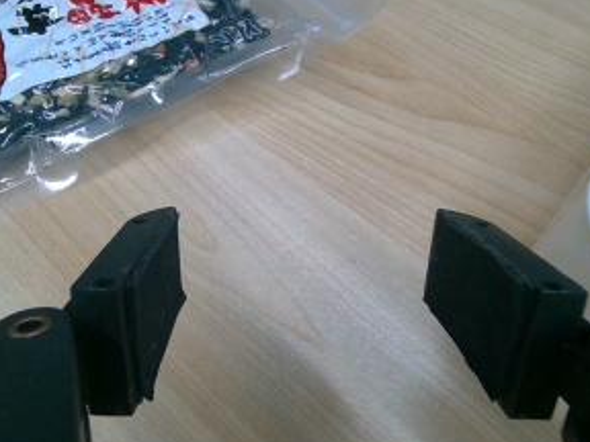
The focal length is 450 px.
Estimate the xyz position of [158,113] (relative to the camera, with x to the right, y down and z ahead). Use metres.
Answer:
(-0.058, -0.046, 0.187)

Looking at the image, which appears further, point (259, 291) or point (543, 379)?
point (259, 291)

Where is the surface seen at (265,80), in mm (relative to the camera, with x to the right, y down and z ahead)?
(-14, -64, 204)

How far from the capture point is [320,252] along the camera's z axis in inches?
6.35

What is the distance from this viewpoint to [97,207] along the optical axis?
160 millimetres

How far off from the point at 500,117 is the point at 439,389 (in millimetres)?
129

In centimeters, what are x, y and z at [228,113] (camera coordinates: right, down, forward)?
(-2.9, -4.6, 19.1)

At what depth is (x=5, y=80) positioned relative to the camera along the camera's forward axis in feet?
0.547

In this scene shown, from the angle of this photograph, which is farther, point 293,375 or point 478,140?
point 478,140

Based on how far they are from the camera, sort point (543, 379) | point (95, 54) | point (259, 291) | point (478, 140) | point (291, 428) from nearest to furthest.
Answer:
1. point (543, 379)
2. point (291, 428)
3. point (259, 291)
4. point (95, 54)
5. point (478, 140)

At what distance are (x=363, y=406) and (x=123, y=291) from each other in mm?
94

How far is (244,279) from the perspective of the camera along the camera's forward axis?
152 mm

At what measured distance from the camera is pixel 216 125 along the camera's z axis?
18.7cm

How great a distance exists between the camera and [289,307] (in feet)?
0.489

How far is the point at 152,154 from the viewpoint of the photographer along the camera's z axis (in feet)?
0.576

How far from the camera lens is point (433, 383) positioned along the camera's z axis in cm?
14.2

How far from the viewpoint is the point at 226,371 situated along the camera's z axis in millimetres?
136

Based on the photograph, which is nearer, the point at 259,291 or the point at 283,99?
the point at 259,291

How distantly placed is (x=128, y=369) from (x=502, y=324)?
63 mm

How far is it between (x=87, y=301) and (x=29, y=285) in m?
0.094

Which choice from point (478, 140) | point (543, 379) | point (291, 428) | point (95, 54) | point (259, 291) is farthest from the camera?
point (478, 140)

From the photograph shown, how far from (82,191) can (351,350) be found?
113 millimetres

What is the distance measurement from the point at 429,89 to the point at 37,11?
0.589ft
